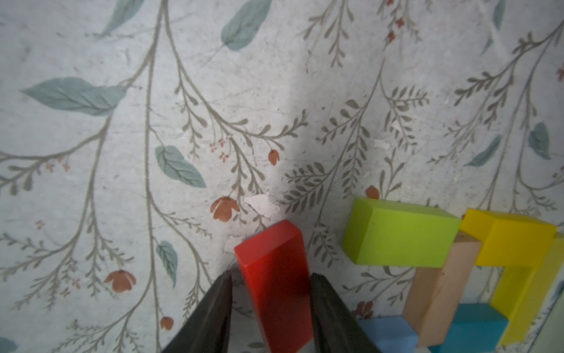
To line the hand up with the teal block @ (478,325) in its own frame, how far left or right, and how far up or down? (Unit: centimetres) right 14.7, then down 6.6
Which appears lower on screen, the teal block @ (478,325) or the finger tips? the teal block @ (478,325)
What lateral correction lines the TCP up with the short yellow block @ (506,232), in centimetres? right 14.1
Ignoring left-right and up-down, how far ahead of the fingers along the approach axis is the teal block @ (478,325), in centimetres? 2.0
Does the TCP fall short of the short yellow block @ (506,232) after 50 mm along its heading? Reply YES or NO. NO
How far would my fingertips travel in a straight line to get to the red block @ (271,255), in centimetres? 2.1
